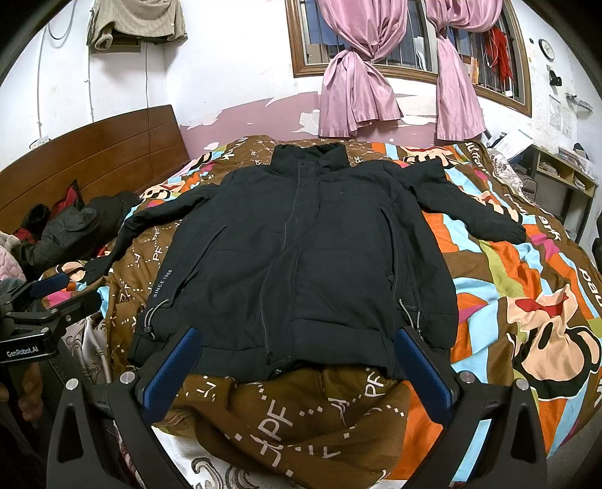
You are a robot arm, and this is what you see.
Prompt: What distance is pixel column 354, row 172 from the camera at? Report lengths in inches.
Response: It's 20.1 inches away.

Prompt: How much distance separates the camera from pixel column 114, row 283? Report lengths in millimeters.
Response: The camera is 353 millimeters from pixel column 114, row 283.

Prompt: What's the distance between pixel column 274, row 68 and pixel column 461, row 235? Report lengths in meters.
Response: They're about 1.392 meters apart.

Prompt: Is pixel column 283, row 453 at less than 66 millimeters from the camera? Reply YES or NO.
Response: NO.

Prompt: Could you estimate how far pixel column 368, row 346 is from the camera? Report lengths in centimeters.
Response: The depth is 19.6 centimeters.

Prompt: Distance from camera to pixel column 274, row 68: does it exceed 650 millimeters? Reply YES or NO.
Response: YES.

